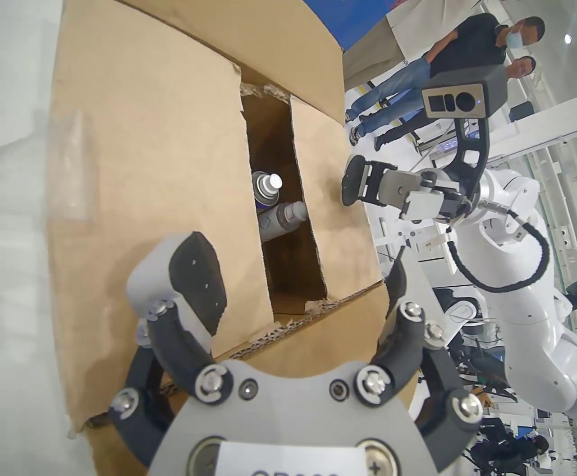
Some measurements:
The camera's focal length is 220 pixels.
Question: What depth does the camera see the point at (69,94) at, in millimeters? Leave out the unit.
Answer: 91

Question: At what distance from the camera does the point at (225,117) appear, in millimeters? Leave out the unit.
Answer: 155

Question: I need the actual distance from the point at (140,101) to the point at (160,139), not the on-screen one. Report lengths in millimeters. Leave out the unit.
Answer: 23

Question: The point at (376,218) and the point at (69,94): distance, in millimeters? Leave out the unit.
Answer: 2422

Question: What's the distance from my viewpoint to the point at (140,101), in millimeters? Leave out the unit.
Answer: 114

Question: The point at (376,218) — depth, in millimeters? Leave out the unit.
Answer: 2294

